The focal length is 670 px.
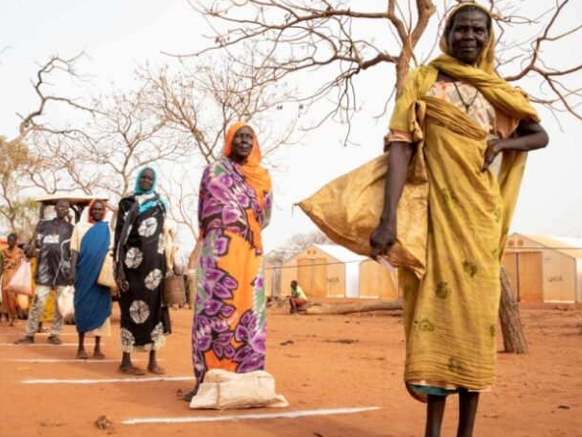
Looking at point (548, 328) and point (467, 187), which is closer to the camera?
point (467, 187)

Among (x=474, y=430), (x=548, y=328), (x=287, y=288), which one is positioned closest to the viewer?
(x=474, y=430)

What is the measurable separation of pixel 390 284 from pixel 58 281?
935 inches

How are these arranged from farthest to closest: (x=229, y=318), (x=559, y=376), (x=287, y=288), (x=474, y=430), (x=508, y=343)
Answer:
1. (x=287, y=288)
2. (x=508, y=343)
3. (x=559, y=376)
4. (x=229, y=318)
5. (x=474, y=430)

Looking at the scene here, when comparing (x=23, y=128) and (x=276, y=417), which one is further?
(x=23, y=128)

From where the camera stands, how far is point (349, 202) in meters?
3.24

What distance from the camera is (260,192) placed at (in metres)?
5.31

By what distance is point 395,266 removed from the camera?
3.23m

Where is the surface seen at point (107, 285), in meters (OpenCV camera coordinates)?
(-2.10, 0.77, 7.55)

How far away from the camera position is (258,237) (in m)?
5.20

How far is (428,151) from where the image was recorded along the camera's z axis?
10.9 feet

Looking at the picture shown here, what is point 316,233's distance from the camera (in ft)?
229

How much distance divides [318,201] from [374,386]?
3062 millimetres

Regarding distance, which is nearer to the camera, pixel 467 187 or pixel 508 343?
pixel 467 187

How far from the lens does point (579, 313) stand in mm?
18824

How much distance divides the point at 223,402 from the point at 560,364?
4319mm

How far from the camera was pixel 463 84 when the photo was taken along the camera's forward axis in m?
3.35

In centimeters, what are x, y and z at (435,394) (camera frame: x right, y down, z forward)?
(65, 80, 313)

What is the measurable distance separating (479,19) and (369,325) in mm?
11691

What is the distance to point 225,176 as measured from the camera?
203 inches

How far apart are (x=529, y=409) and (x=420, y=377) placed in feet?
7.08

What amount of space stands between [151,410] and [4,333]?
7.96m

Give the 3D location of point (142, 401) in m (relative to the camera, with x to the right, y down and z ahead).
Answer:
(-1.09, 1.35, 4.89)
